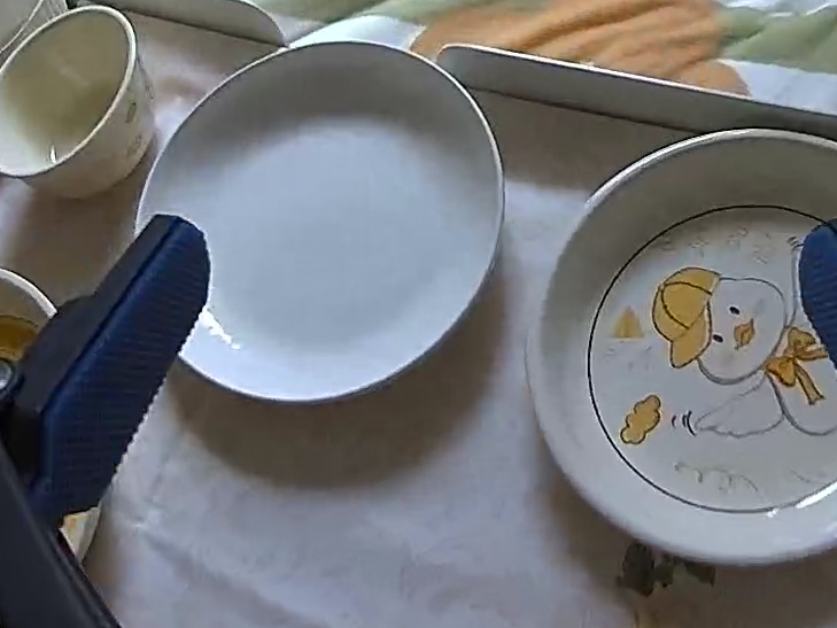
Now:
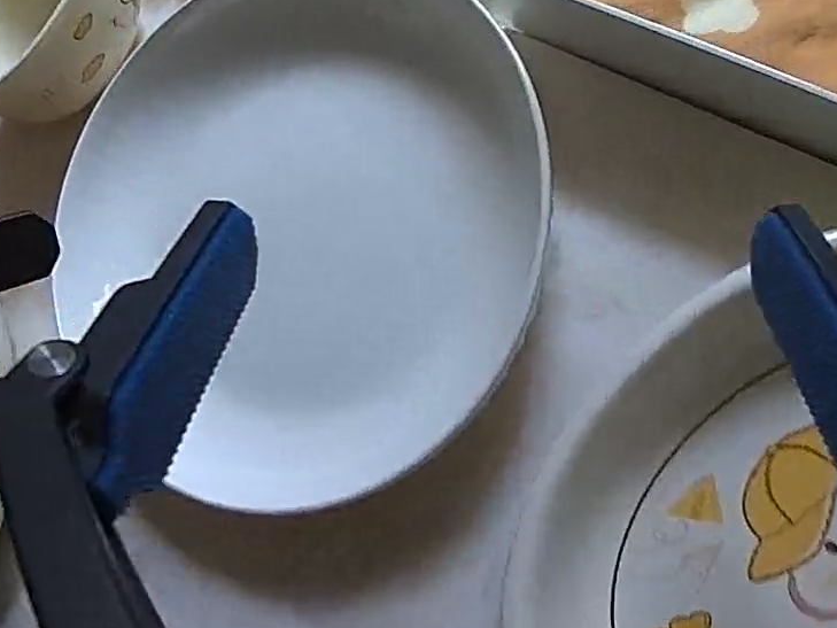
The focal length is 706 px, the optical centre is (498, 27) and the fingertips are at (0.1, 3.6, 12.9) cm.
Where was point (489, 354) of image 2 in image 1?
[473, 275]
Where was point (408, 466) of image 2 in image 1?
[430, 348]
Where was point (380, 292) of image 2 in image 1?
[392, 255]
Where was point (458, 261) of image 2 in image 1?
[444, 226]
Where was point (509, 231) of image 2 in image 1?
[475, 205]
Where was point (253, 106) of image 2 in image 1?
[272, 157]
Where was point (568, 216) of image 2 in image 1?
[510, 187]
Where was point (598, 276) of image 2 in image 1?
[532, 216]
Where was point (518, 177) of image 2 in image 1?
[479, 172]
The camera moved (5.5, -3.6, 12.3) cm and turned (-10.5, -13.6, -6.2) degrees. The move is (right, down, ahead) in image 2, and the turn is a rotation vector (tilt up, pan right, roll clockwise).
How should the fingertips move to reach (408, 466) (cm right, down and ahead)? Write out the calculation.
Same point in image 1: (430, 348)
Lens distortion: too large to triangulate
Depth by eye: about 14.5 cm
Right of the camera: about -2.2 cm
Down from the camera: about 10.6 cm
Offset = (right, down, depth) - fingertips = (-2.2, 10.6, 14.5) - (0.1, 3.6, 12.9) = (-2.3, 7.0, 1.6) cm
Is that point where the fingertips would close? no
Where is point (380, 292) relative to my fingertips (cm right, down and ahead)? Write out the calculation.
Same point in image 1: (392, 255)
Lens distortion: noticeable, but triangulation still works here
Corrected for the turn = (392, 255) rotated by (10.5, 13.6, 6.2) degrees = (545, 114)
Disparity in y = 114 - 292 = -178 px
Pixels from centre = 114 - 27 = 87 px
Depth = (focal length * move down - pixels from centre * move ahead) / disparity = (706 * (-3.6) - 87 * 12.3) / (-178) = (-2541.6 - 1070.1) / (-178) = -3611.7 / (-178) = 20.3 cm
Right of the camera: about -3.6 cm
Down from the camera: about 8.1 cm
Offset = (right, down, depth) - fingertips = (-3.6, 8.1, 20.3) - (0.1, 3.6, 12.9) = (-3.7, 4.5, 7.4) cm
Is that point where the fingertips would close? no
